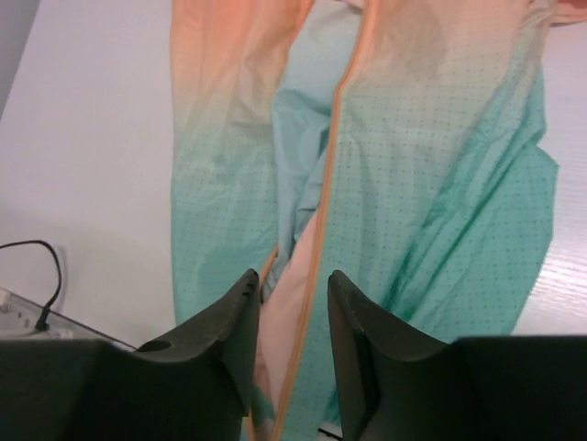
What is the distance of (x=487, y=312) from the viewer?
25.6 cm

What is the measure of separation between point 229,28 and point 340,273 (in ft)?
1.166

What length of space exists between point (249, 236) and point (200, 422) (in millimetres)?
282

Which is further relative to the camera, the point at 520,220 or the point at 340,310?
the point at 520,220

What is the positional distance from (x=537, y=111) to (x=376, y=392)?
11.29 inches

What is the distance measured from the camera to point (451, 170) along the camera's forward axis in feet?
0.910

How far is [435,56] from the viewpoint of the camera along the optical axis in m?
0.283

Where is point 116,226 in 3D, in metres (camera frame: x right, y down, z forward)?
(-0.202, 0.014, 0.425)

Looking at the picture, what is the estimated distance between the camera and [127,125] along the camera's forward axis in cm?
45.2

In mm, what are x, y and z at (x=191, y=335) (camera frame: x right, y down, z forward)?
(-23, 28, 83)

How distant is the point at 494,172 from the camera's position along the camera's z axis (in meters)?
0.274

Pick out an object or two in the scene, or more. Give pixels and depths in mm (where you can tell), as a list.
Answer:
- black cable (60, 277)
- orange zipper tape (324, 211): 308 mm

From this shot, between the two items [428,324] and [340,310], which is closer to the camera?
[340,310]

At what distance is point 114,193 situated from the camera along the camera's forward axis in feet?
1.434

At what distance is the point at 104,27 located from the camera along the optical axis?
0.510m

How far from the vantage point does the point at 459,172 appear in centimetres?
27.8

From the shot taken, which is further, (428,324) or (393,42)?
(393,42)

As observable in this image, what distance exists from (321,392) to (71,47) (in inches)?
22.22
